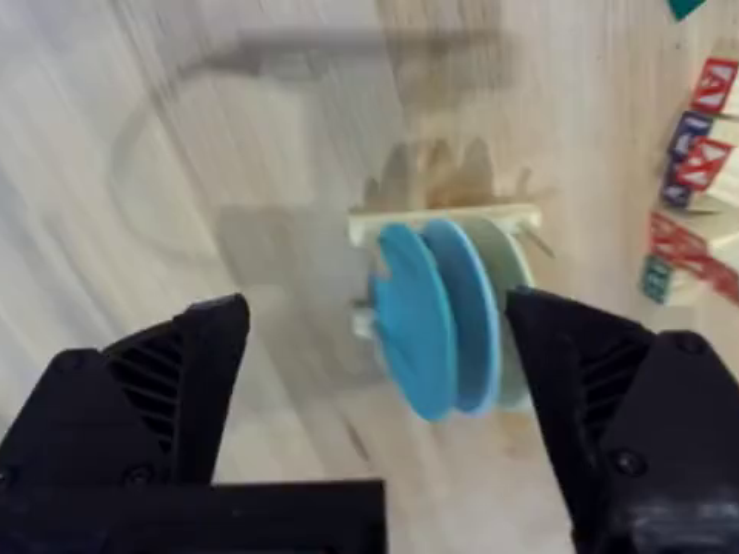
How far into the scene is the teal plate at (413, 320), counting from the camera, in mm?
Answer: 320
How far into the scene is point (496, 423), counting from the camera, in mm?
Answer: 460
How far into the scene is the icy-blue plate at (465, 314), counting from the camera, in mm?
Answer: 284
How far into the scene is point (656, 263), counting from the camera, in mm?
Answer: 402
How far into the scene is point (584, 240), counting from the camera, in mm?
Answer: 397
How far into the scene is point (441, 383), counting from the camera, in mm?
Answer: 300
